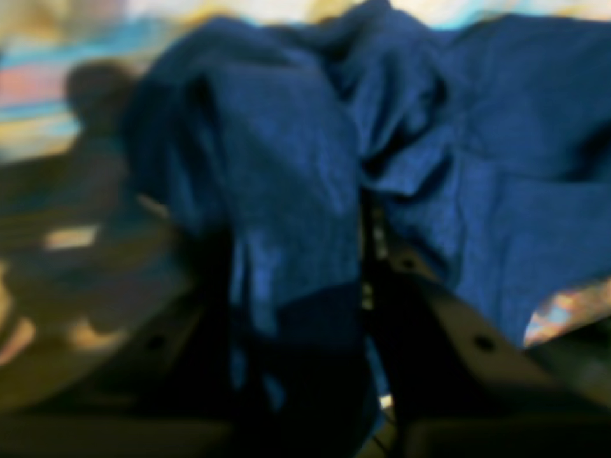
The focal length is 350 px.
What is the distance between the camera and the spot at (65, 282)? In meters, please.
0.096
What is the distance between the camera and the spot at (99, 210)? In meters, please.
0.092
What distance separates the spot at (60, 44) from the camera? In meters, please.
0.076
